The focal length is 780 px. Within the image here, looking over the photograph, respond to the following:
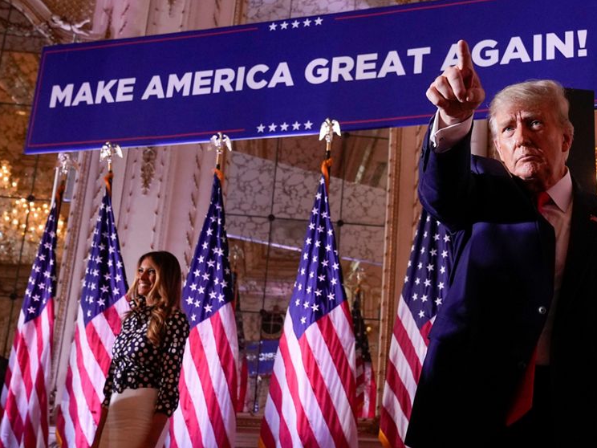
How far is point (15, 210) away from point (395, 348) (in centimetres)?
307

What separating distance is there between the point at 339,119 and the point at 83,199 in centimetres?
261

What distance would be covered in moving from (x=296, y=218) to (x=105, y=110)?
2.02 m

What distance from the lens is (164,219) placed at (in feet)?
17.4

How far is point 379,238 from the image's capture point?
5480mm

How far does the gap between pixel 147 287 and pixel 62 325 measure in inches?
80.9

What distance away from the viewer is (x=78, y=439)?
13.4 ft

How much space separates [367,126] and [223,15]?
2889mm

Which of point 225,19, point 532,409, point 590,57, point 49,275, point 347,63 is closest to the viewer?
point 532,409

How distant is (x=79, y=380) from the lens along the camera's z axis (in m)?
4.19

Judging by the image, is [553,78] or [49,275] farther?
[49,275]

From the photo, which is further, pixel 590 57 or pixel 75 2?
pixel 75 2

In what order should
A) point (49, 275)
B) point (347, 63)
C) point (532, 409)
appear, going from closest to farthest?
point (532, 409) → point (347, 63) → point (49, 275)

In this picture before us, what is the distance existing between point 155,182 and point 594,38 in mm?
3266

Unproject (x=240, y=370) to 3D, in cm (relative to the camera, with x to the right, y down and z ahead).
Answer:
(-36, 91, 489)

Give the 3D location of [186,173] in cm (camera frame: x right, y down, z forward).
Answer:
(-77, -35, 546)

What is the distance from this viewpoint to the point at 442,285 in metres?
3.92

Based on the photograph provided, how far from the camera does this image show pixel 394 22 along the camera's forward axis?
3452 millimetres

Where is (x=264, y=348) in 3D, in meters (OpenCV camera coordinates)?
(-0.22, 0.83, 5.18)

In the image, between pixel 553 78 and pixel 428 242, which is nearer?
pixel 553 78

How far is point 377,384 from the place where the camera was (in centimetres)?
510

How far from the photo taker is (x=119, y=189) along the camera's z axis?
5374 millimetres

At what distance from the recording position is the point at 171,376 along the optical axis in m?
3.10
